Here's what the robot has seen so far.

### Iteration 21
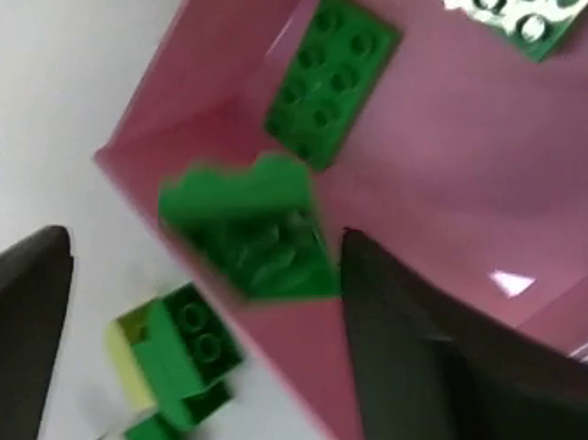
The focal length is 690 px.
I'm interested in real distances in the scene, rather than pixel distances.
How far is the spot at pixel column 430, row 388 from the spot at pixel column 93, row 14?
295 mm
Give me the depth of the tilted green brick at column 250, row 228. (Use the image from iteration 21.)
140 mm

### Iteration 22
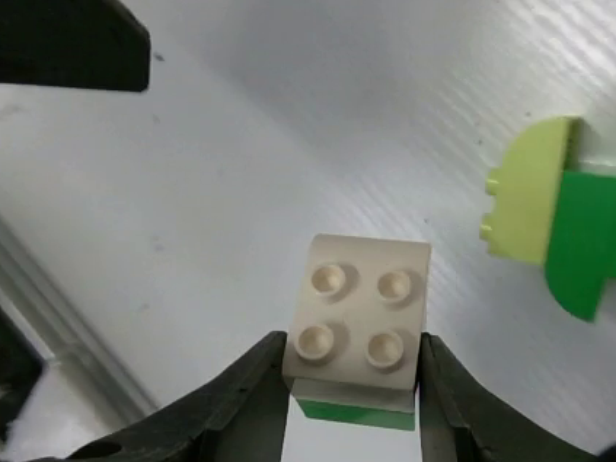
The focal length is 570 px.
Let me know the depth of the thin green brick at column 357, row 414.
141 mm
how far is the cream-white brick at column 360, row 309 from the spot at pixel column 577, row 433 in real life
136 mm
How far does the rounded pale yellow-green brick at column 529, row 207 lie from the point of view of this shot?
176 mm
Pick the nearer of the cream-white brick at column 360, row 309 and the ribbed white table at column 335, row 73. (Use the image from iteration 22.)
the cream-white brick
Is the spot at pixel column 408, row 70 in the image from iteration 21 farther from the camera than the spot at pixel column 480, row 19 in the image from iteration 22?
yes
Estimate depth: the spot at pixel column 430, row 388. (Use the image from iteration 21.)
88 mm
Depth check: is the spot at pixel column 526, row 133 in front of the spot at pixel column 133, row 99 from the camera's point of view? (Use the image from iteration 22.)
yes
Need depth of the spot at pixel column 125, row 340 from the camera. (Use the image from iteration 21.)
343 mm
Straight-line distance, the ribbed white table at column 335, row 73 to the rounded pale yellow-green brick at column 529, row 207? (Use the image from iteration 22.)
101 mm
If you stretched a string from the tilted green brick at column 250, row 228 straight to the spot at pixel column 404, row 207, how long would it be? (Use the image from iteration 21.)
137 mm
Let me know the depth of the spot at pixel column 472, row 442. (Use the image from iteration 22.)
74 mm
